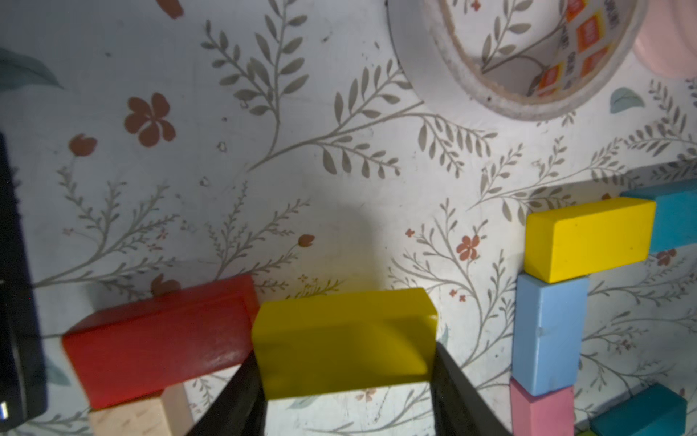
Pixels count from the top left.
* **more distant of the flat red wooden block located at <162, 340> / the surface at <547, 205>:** the surface at <547, 205>
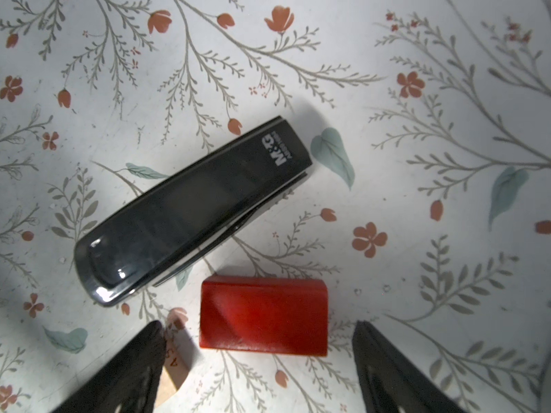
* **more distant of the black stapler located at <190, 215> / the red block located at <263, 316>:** the red block
